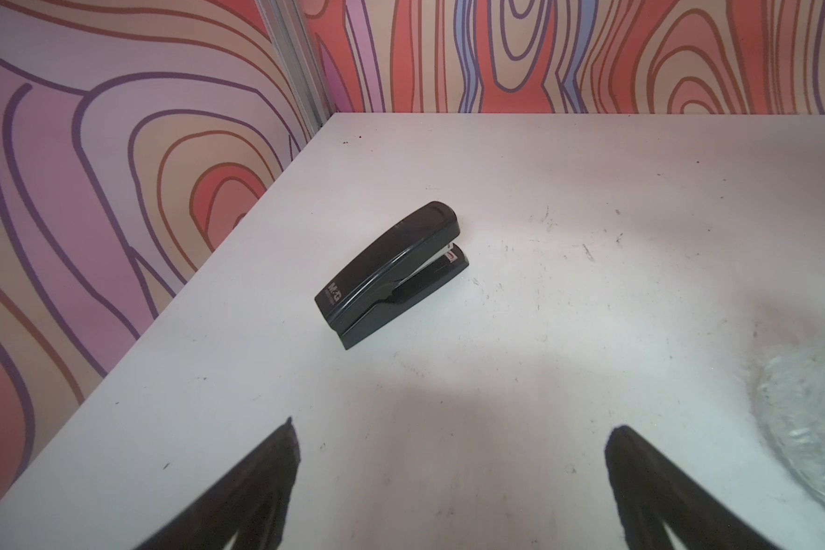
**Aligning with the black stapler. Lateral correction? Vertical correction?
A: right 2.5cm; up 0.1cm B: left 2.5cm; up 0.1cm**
B

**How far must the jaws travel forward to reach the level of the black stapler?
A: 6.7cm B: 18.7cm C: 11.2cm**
C

